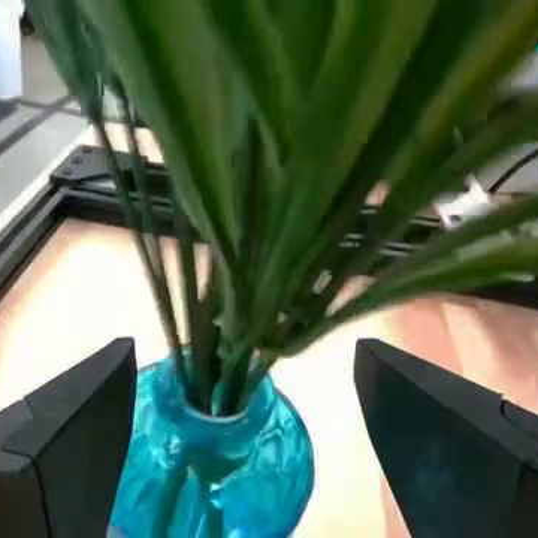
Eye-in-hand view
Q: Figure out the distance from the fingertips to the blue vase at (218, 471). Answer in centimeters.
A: 2.6 centimeters away.
